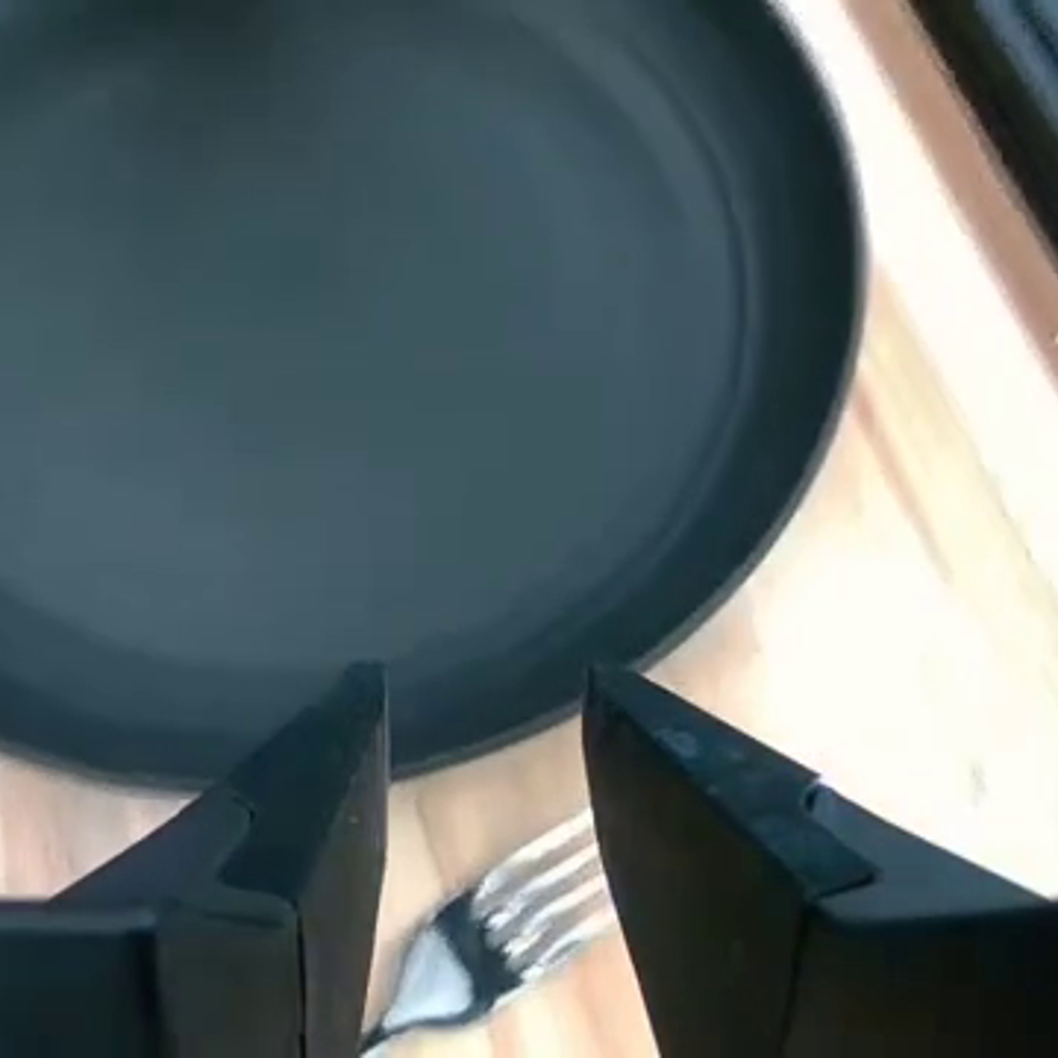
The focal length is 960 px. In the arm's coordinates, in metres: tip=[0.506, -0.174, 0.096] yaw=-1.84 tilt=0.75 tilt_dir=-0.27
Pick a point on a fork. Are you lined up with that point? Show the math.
Fork: pixel (509, 930)
Where the gripper would land if lowered straight down: (460, 803)
Gap right in the image ≈ 0.010 m
Gap up in the image ≈ -0.024 m
Image right, in the arm's axes = (cos(yaw), sin(yaw)) = (cos(-1.84), sin(-1.84)) = (-0.266, -0.964)
Image up, in the arm's axes = (-sin(yaw), cos(yaw)) = (0.964, -0.266)
Move = gap right · image right + gap up · image up = 0.010 · (-0.266, -0.964) + (-0.024) · (0.964, -0.266) = (-0.026, -0.003) m
Goal = tip + move = (0.506, -0.174) + (-0.026, -0.003) = (0.480, -0.177) m
Distance to move = √((-0.026)² + (-0.003)²) = 0.026 m
Lined up (within 0.02 m)? 0.026 ≥ 0.02, so no
